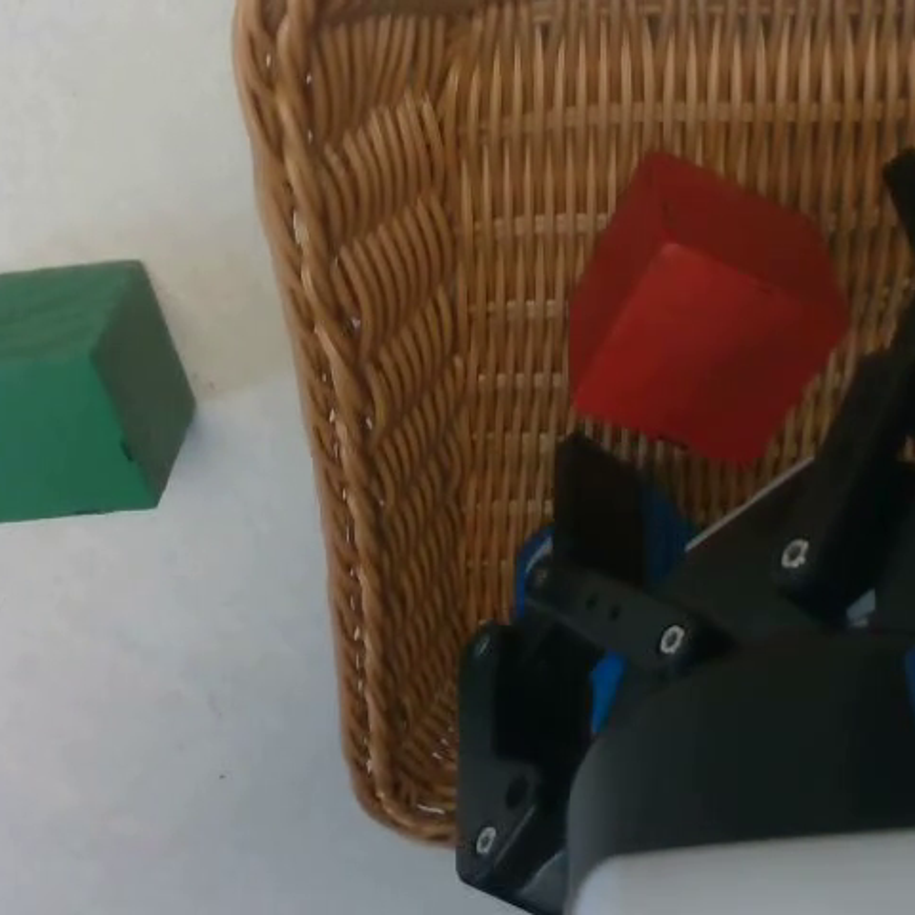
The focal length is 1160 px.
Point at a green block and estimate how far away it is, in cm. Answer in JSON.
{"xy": [69, 389], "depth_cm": 29.2}
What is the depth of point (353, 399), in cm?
28.4
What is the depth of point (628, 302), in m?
0.261
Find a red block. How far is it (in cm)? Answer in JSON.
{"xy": [700, 309], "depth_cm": 26.2}
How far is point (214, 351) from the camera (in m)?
0.344
